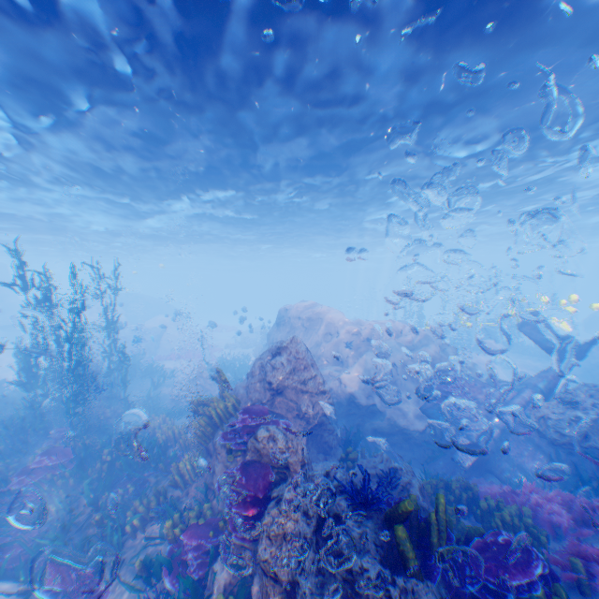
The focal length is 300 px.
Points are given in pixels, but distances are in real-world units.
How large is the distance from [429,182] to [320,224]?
39.7ft

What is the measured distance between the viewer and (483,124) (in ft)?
39.2

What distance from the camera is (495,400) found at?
12070mm

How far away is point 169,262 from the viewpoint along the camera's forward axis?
58.5 m

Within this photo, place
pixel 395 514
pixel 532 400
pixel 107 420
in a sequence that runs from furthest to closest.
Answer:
1. pixel 107 420
2. pixel 532 400
3. pixel 395 514

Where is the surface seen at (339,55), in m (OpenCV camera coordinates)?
(1.09, -6.70, 8.23)

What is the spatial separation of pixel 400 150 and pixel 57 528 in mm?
17922

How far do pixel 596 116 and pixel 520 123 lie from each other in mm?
2716

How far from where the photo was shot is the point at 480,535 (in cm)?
494

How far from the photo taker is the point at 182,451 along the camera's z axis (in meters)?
10.6

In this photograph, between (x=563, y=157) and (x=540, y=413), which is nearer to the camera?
(x=540, y=413)

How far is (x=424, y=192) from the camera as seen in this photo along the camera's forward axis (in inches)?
793

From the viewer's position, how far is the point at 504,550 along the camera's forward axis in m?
4.39

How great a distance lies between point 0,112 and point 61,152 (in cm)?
289

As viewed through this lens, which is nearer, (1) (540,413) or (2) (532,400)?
(1) (540,413)

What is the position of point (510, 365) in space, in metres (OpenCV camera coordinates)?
(16.35, 5.11, 23.20)

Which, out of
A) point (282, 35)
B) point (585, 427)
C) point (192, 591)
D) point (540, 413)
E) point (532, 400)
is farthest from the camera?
point (532, 400)

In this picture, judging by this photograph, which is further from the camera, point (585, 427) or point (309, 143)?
point (309, 143)

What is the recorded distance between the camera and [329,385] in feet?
45.5

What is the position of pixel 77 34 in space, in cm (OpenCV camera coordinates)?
(-544, -650, 733)

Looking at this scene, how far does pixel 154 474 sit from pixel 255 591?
6615 millimetres

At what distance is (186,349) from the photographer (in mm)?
32125

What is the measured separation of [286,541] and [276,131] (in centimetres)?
1282
